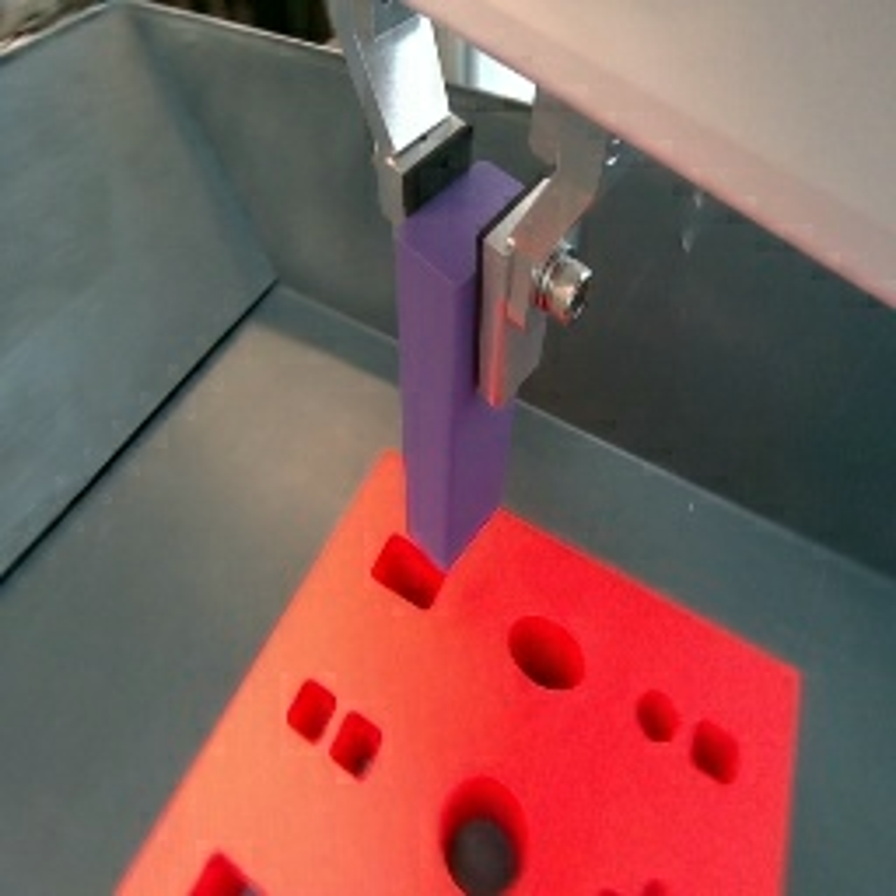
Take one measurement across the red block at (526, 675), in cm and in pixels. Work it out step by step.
Actual size ≈ 25.6 cm
Edge pixels: (250, 675), (796, 675)
Size in the image = 796 - 250 = 546 px
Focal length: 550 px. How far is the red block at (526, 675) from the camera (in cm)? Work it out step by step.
Depth = focal length * actual size / size in the image = 550 * 25.6 / 546 = 25.8 cm
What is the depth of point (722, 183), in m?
0.068
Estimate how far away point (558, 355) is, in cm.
38.3
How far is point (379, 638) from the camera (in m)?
0.266
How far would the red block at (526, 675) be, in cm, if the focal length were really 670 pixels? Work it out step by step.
Depth = focal length * actual size / size in the image = 670 * 25.6 / 546 = 31.4 cm
